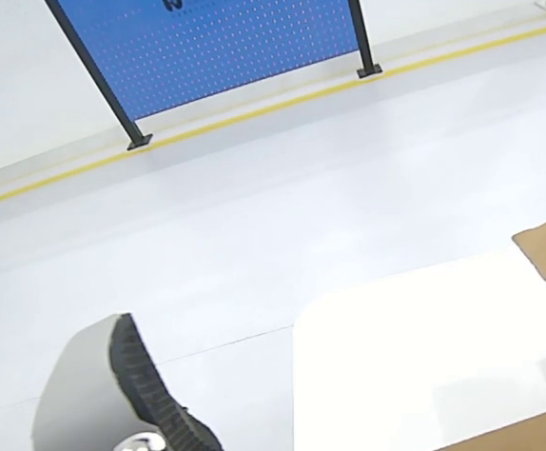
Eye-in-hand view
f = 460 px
How far is point (494, 89) from where the picture was taken? (in centimetres) 212 cm
Does the gap between the lens and point (532, 17) exceed 610 cm? Answer yes or no. No
Estimate the distance from the camera to point (462, 128). (in centimetres) 193 cm
Camera distance of point (111, 68)? (in centimetres) 279 cm
what is distance of point (183, 317) to the camera
(in centimetres) 160 cm
How far is point (494, 89) from point (532, 17)? (in centimetres) 85 cm
If you measured straight from point (416, 2) to point (183, 317) with a ruler, what would you get? (in centimetres) 206 cm
What's the distance to point (315, 441) from the camera position? (in centimetres) 34 cm
